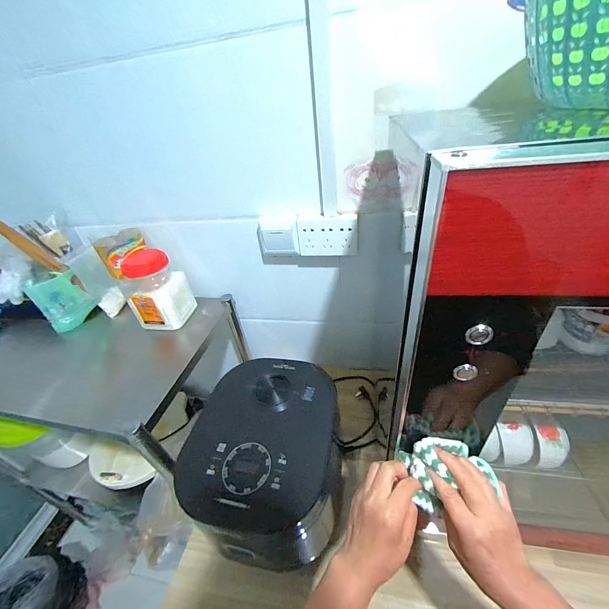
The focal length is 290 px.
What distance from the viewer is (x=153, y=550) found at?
101.7 centimetres

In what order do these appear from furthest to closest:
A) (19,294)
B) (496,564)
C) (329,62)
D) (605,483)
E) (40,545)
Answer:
(40,545)
(19,294)
(605,483)
(329,62)
(496,564)

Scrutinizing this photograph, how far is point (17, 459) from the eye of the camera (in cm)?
94.6

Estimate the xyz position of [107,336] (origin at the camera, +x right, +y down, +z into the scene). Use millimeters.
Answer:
(-551, 90, 805)

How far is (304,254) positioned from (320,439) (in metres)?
0.39

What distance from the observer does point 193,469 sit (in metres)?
0.45

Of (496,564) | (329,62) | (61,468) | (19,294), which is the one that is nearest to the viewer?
(496,564)

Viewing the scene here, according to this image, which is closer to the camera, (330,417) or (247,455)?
(247,455)

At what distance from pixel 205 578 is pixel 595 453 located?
2.550 feet

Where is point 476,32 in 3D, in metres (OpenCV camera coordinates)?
(0.253, -0.402, 0.424)

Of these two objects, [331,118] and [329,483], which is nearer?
[331,118]

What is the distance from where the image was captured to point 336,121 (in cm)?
51.0

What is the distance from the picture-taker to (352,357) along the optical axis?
800 mm

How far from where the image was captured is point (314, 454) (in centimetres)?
56.4

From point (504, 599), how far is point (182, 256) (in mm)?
792

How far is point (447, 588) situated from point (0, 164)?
3.959 ft

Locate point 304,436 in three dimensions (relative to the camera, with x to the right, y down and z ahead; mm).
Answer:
(0, 260, 564)

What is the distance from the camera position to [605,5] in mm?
217

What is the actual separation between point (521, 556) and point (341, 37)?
0.71 meters

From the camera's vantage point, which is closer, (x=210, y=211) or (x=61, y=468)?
(x=210, y=211)

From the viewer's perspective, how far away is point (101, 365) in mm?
821

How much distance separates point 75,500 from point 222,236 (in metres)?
1.22

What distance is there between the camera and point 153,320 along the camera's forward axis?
660 mm
